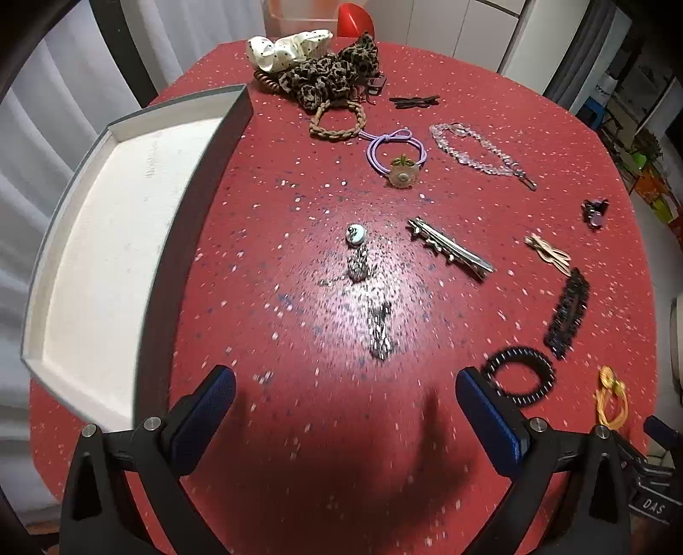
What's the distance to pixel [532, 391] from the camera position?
Roughly 129 millimeters.

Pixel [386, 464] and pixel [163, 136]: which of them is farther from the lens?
Pixel [163, 136].

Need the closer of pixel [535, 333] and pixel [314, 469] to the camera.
It looks like pixel [314, 469] is nearer.

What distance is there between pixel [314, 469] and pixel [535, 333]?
Around 168 millimeters.

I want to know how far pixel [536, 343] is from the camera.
That's 145 millimeters.

